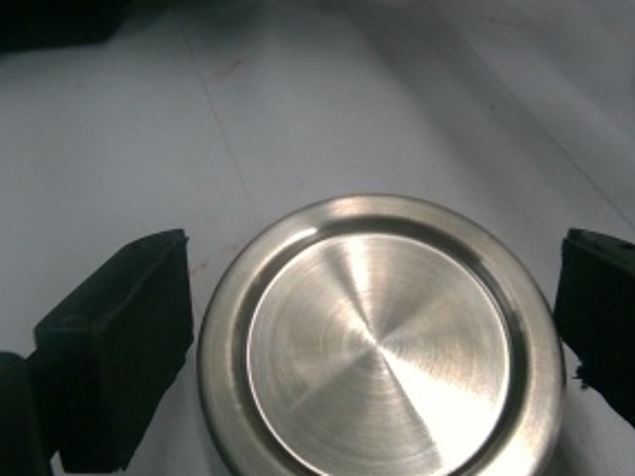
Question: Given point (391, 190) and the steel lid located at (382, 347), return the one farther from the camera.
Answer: point (391, 190)

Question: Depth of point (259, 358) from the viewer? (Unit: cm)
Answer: 8.2cm

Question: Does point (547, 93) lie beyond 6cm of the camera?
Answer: yes

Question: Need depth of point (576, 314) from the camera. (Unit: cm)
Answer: 8.4cm

